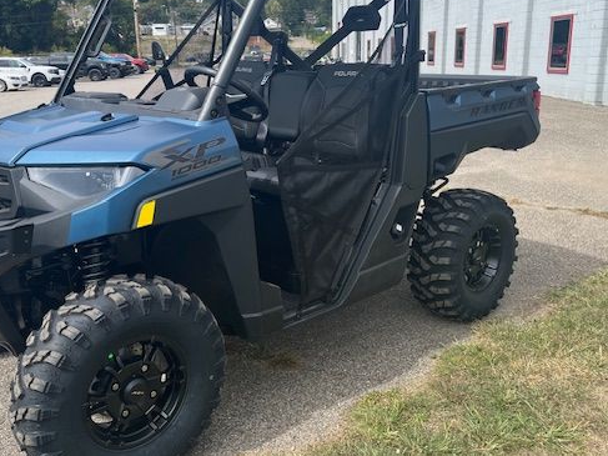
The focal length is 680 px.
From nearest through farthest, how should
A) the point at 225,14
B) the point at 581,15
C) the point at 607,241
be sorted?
the point at 225,14 → the point at 607,241 → the point at 581,15

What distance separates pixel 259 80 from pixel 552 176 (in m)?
5.76

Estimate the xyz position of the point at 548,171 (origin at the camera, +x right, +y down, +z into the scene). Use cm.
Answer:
(324, -75, 920)

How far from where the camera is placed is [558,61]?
1855cm

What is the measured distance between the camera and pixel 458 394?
135 inches

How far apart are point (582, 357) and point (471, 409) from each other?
2.91ft

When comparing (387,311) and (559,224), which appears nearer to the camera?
(387,311)

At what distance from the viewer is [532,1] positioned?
64.8ft

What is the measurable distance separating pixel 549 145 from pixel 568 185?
314 cm

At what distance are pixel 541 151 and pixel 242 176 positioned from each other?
28.9 feet

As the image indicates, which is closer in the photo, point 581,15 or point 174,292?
point 174,292

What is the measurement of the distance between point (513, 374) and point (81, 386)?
221 cm

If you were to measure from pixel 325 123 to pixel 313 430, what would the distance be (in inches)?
59.4

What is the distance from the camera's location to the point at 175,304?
2707 mm

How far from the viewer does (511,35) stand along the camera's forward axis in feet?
69.4

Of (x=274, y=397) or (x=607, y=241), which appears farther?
(x=607, y=241)

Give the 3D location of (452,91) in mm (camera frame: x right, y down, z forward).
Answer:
(879, -807, 4070)

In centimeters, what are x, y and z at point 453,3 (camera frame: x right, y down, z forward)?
(572, -859, 2610)

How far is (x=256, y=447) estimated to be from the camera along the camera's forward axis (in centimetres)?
307

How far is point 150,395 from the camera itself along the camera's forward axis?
2.77 m

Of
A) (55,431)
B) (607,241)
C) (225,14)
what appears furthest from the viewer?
(607,241)

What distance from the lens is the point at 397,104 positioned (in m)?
3.75

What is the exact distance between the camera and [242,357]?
3855mm
